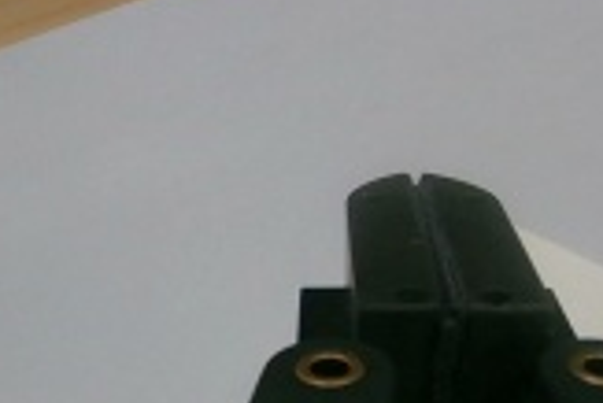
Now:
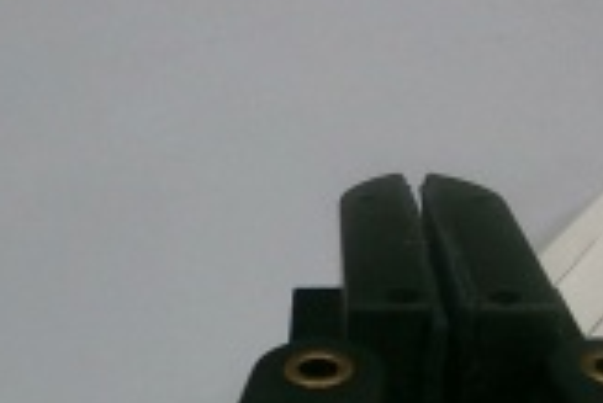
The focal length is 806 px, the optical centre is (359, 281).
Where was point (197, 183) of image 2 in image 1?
[91, 278]
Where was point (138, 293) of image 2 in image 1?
[34, 392]
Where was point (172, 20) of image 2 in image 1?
[69, 124]
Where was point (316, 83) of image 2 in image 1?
[204, 170]
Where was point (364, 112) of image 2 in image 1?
[249, 193]
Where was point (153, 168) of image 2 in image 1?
[50, 269]
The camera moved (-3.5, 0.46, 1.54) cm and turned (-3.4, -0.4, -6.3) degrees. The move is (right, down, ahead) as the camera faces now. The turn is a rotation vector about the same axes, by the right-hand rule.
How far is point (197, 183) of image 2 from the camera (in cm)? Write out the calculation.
Match in image 1: (91, 278)
Lens distortion: small
Without the rotation = (91, 278) rotated by (3.4, 0.4, 6.3) degrees = (101, 201)
Parallax in x = 101 - 197 = -96 px
Pixels from centre = 101 - 359 = -258 px
Depth = (focal length * move right - pixels from centre * move ahead) / parallax = (806 * (-3.5) - (-258) * 1.54) / (-96) = (-2821 - (-397.32)) / (-96) = -2423.68 / (-96) = 25.2 cm
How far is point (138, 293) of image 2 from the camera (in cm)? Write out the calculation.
Match in image 1: (34, 392)
Lens distortion: small
Without the rotation = (34, 392) rotated by (3.4, 0.4, 6.3) degrees = (35, 308)
Parallax in x = 35 - 138 = -103 px
Pixels from centre = 35 - 359 = -324 px
Depth = (focal length * move right - pixels from centre * move ahead) / parallax = (806 * (-3.5) - (-324) * 1.54) / (-103) = (-2821 - (-498.96)) / (-103) = -2322.04 / (-103) = 22.5 cm
